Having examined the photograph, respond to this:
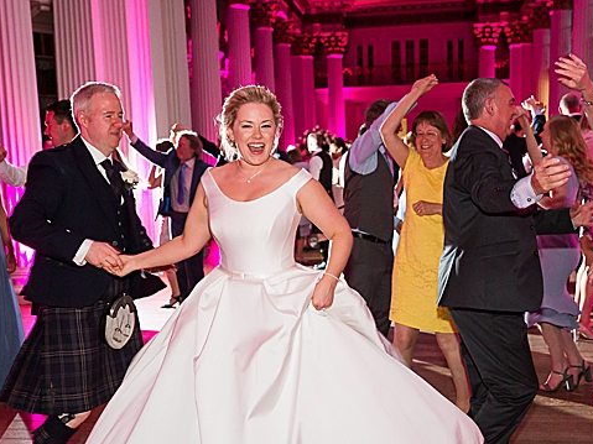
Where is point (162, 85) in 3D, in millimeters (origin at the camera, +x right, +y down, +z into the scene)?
(-1786, -1817, 10675)

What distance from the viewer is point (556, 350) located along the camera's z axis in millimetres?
4446

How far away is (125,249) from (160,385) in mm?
669

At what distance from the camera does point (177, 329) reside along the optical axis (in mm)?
2467

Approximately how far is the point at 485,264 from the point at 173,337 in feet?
3.66

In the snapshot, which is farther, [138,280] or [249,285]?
[138,280]

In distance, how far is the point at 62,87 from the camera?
9.24m

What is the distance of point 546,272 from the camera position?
4.40 metres

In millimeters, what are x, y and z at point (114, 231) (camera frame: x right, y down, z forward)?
(-636, 37, 2765)

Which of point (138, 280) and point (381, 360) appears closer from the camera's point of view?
point (381, 360)

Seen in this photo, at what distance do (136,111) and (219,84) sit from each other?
16.6 ft

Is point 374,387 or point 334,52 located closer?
point 374,387

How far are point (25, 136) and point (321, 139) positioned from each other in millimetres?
3316

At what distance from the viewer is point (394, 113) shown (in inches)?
147

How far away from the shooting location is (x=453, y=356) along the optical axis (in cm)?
385

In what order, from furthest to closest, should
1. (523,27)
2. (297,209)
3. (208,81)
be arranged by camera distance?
(523,27)
(208,81)
(297,209)

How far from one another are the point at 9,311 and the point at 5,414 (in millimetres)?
607

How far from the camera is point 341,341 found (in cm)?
238

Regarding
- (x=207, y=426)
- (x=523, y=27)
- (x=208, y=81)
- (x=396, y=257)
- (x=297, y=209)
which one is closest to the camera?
(x=207, y=426)

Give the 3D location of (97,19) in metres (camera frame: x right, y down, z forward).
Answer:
(-2.30, -2.34, 9.29)

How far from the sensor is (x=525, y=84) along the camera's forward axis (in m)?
26.1

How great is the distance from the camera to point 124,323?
280 cm

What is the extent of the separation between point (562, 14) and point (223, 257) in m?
19.7
